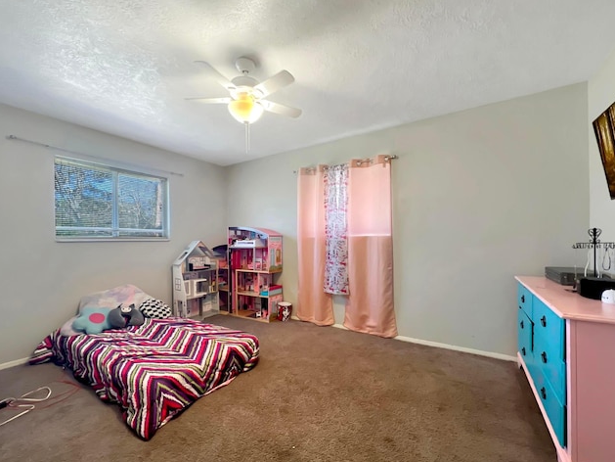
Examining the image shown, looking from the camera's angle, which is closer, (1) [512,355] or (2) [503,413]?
(2) [503,413]

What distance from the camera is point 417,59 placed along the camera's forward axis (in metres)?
1.84

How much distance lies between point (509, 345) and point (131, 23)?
146 inches

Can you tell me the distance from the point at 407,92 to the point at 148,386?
2.87m

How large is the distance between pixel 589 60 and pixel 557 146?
0.62m

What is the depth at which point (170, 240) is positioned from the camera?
12.1 ft

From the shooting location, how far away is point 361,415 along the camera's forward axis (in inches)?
66.6

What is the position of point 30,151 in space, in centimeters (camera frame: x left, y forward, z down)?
(264, 254, -76)

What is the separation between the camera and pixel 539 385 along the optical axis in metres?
1.63

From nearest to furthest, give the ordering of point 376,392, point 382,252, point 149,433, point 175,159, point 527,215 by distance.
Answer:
point 149,433 < point 376,392 < point 527,215 < point 382,252 < point 175,159

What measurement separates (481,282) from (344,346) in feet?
4.82

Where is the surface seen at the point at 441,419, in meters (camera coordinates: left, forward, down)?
(-0.83, 1.65, 1.17)

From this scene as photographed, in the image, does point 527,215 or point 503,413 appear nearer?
point 503,413

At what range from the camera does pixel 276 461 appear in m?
1.34

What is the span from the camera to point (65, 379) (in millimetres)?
2161

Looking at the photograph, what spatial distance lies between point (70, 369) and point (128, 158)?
2.31 metres

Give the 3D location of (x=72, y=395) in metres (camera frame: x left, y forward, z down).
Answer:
(1.71, 1.93, 1.20)

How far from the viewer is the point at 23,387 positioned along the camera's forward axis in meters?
2.04

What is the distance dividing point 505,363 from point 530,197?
4.85 ft

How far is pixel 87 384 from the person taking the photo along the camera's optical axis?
2080 millimetres

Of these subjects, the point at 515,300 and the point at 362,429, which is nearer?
the point at 362,429

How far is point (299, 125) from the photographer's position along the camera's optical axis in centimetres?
296

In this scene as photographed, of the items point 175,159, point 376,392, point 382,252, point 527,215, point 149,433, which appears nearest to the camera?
point 149,433
